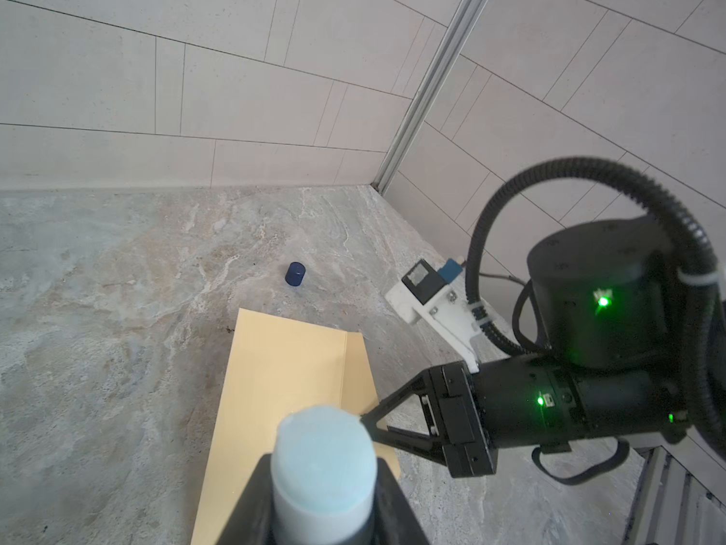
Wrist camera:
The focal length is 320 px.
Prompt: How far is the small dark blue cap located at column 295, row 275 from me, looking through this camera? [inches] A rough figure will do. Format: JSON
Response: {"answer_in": 18}

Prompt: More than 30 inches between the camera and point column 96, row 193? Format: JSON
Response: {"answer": false}

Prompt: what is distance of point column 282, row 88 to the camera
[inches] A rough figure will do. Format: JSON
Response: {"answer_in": 22}

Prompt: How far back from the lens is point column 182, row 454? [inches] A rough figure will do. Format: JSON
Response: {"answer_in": 10}

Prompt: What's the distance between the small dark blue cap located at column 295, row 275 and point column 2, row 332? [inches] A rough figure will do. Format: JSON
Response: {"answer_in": 13}

